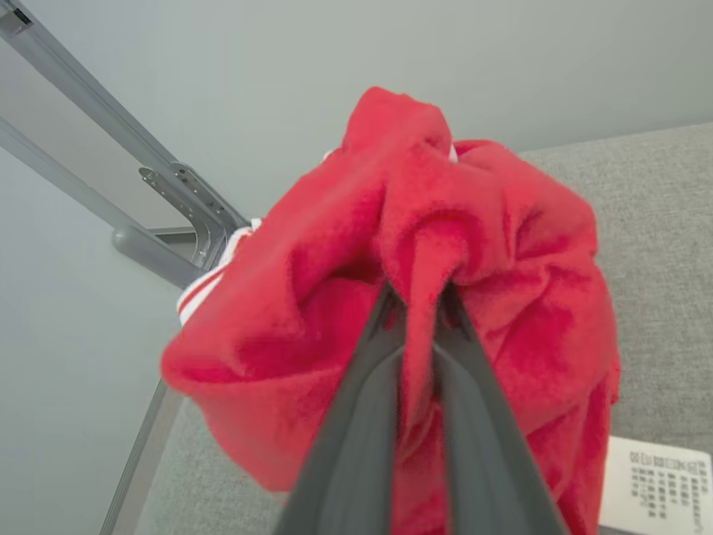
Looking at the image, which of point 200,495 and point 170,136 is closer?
point 200,495

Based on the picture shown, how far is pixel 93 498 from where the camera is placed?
20.76 inches

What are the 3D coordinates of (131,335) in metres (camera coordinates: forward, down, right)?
(0.589, 0.094, -0.312)

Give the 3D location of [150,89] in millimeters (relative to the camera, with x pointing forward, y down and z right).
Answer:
(543, -233, -269)

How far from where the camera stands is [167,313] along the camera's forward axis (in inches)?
25.47

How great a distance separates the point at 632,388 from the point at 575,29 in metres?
0.389

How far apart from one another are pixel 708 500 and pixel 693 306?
0.209ft

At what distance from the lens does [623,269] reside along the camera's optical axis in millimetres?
149

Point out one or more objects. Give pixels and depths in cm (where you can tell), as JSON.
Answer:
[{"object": "white care label", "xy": [660, 490], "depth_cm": 10.8}, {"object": "garment", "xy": [500, 222]}]

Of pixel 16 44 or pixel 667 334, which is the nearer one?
pixel 667 334

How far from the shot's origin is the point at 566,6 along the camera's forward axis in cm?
35.2

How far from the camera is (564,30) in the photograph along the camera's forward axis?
0.370m

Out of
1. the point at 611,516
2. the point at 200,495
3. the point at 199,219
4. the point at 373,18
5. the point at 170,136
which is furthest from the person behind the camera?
the point at 199,219

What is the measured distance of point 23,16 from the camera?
475mm

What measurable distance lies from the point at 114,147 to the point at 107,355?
0.293 m

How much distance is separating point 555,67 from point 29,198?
0.608 m

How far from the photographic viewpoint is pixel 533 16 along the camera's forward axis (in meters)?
0.368

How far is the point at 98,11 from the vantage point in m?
0.462
